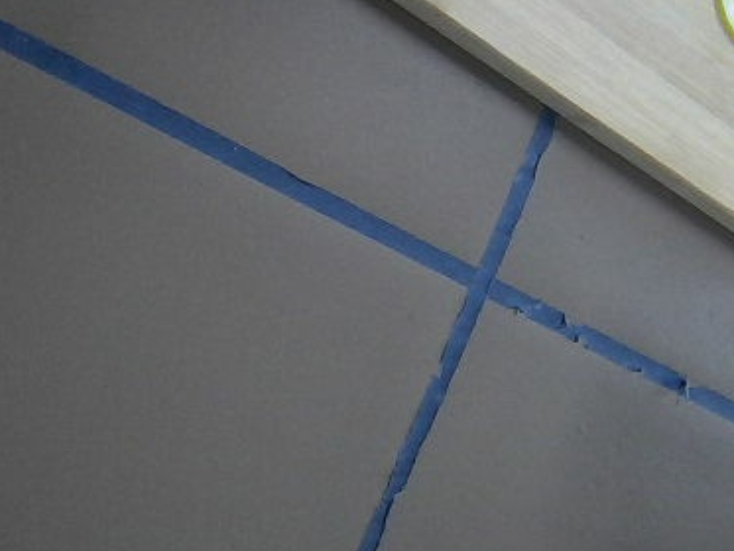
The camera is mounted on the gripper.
pixel (101, 443) depth (from camera) (metres): 0.354
spatial distance pixel (363, 8) to pixel (229, 298) (metres): 0.133
which farther pixel (717, 187) vs pixel (229, 298): pixel (717, 187)
distance camera to pixel (130, 426) (metres): 0.358
